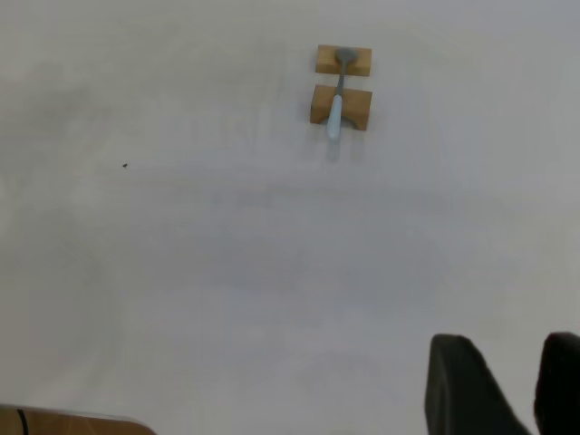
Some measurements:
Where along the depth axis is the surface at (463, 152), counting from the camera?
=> I'd estimate 0.569 metres.
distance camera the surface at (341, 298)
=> Close to 0.490 metres.
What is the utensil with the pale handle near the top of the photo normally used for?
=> It is normally used for scooping, stirring or eating food.
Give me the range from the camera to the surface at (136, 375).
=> Approximately 0.457 metres.
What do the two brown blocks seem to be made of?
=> Wood
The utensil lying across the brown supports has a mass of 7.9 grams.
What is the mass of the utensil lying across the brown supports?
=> Its mass is 7.9 grams.
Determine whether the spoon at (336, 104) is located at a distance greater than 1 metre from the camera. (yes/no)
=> No
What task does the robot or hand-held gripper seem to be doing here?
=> Probably picking up or placing a utensil
